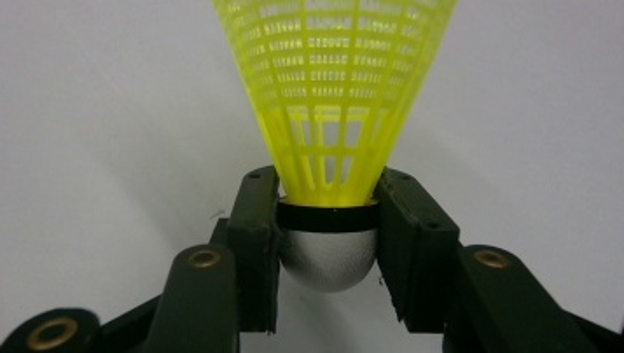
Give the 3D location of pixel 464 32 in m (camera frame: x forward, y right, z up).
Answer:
(0.208, 0.082, 0.078)

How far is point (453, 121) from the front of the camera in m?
0.178

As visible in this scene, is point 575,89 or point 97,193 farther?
point 575,89

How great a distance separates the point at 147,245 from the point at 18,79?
9.1cm

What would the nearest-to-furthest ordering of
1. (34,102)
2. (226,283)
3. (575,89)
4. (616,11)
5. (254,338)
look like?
(226,283)
(254,338)
(34,102)
(575,89)
(616,11)

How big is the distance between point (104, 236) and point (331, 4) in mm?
111

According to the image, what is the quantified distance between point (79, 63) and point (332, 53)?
141mm

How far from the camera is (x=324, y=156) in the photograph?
71 millimetres

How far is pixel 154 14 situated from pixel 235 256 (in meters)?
0.154

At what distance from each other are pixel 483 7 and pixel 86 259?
0.235 metres

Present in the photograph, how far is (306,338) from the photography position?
125mm

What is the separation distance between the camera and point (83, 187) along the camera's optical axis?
0.437ft

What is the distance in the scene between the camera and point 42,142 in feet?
0.452

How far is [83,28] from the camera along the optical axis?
16.5 cm

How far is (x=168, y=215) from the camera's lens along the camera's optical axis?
134mm

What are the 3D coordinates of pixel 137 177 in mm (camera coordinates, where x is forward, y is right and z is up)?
(138, -65, 0)

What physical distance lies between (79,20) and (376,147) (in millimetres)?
164

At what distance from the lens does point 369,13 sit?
62mm

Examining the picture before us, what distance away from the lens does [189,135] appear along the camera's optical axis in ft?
0.493

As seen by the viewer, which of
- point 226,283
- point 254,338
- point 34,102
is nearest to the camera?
point 226,283

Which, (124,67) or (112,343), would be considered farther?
(124,67)

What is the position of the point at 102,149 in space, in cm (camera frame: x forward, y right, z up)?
(14.1, -8.0, 1.0)

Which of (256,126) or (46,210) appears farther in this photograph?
(256,126)
